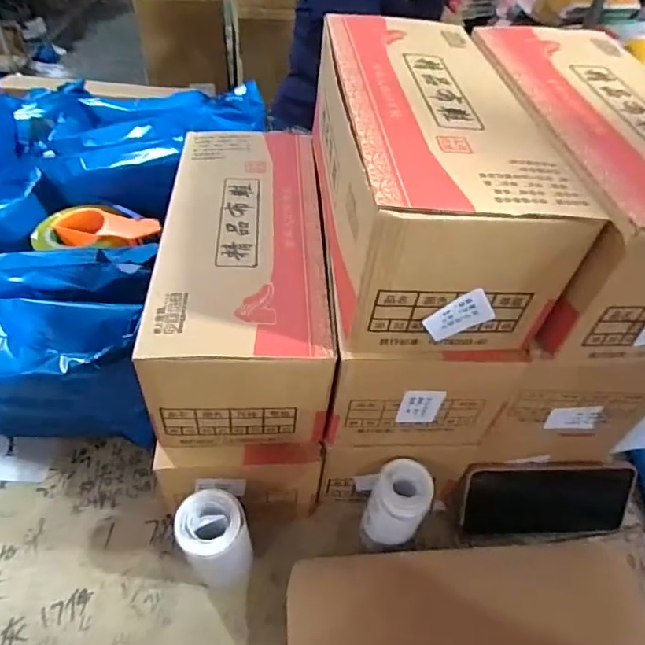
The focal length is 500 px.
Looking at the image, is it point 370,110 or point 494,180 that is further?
point 370,110

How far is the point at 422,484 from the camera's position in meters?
0.399

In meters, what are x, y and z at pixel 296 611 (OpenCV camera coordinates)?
(-0.020, 0.219, 0.378)

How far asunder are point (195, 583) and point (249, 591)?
0.151 feet

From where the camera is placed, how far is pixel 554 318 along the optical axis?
0.321 m

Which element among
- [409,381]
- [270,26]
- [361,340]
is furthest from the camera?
[270,26]

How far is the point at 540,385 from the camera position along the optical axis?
0.366m

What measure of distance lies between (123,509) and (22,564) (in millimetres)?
86

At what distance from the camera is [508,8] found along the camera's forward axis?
82.42 inches

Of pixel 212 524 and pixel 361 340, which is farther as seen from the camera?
pixel 212 524

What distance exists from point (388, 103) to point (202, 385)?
0.731 ft

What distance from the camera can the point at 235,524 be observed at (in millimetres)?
364

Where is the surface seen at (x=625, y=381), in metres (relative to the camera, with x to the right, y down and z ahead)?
(0.220, 0.042, 0.362)

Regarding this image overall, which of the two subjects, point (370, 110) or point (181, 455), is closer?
point (370, 110)

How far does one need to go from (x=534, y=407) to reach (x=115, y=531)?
37.2 centimetres

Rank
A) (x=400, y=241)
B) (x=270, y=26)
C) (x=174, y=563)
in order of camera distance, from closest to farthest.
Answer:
(x=400, y=241) → (x=174, y=563) → (x=270, y=26)

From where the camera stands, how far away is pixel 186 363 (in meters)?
0.319

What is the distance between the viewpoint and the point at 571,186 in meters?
0.280

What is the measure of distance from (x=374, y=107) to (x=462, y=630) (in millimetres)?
383

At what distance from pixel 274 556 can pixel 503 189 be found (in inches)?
13.89

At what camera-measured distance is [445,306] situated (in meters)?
0.301

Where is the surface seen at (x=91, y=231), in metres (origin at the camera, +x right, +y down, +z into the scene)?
(-0.313, -0.123, 0.677)

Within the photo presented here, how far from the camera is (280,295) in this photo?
14.05 inches
